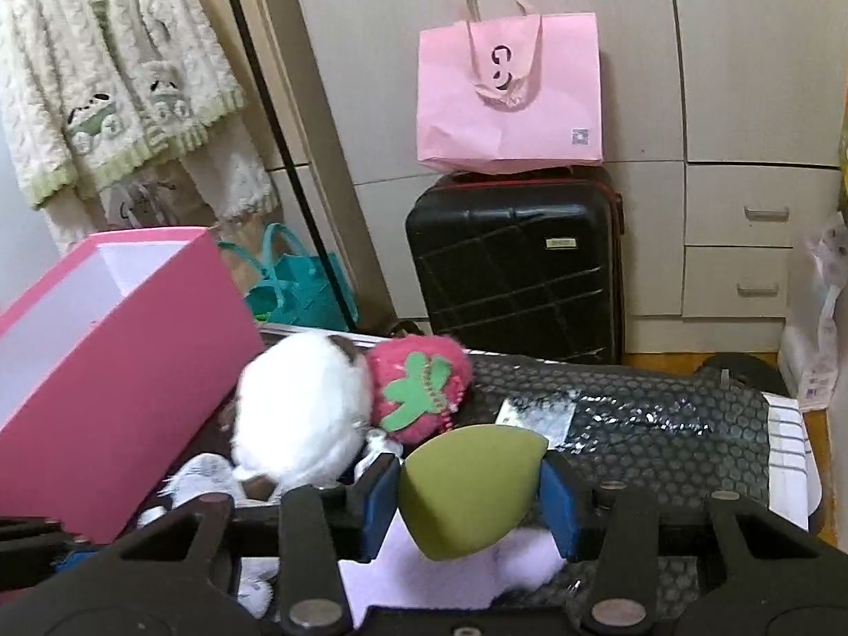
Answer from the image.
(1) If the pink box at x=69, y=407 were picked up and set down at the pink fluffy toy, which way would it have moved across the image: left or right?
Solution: right
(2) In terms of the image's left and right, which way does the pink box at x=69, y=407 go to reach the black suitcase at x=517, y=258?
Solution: right
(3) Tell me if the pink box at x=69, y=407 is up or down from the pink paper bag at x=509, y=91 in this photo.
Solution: down
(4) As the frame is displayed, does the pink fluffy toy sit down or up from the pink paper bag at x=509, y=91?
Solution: down
